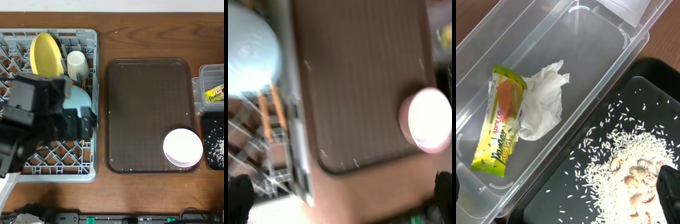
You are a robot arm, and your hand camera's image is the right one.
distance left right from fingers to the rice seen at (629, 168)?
right 9.6 centimeters

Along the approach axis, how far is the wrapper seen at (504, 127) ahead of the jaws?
around 13.8 centimeters

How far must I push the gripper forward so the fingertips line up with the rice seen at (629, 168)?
around 13.1 centimeters

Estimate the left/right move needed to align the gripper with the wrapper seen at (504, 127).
left 5.9 centimeters

